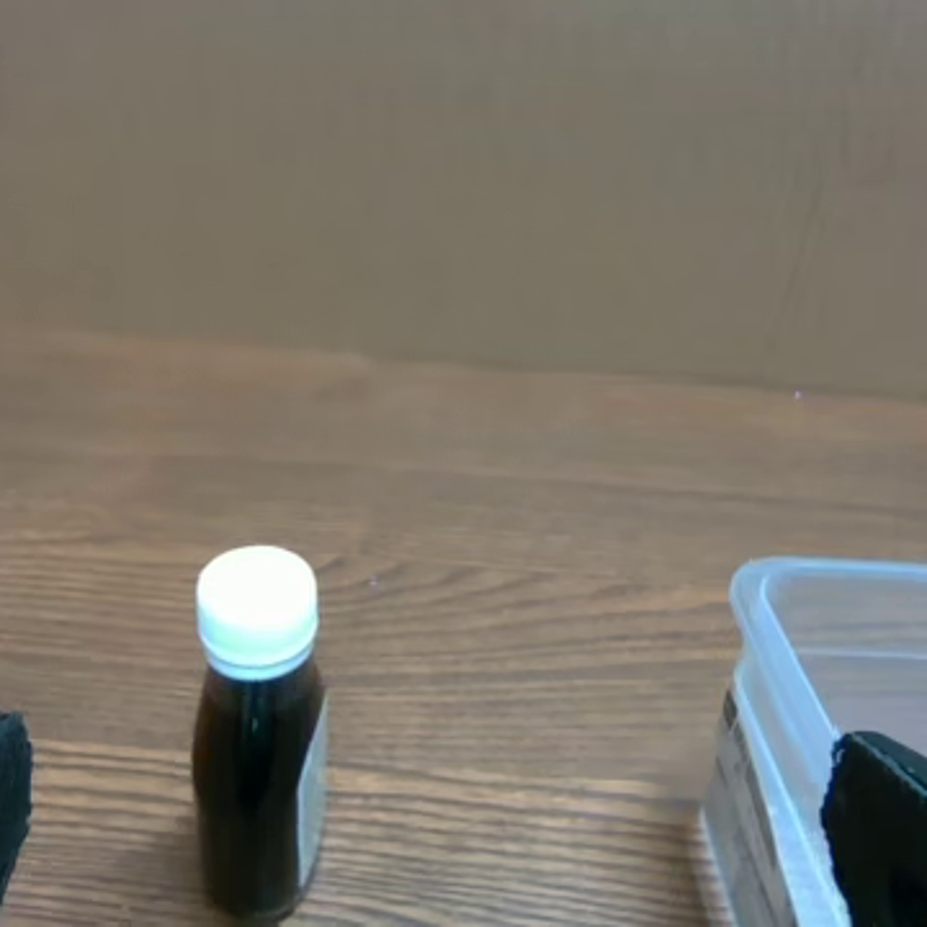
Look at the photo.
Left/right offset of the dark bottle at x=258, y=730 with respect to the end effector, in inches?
left: 1.6 inches

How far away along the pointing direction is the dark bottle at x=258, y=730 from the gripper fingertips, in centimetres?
8.5 centimetres

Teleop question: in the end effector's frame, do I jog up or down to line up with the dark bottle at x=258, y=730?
down

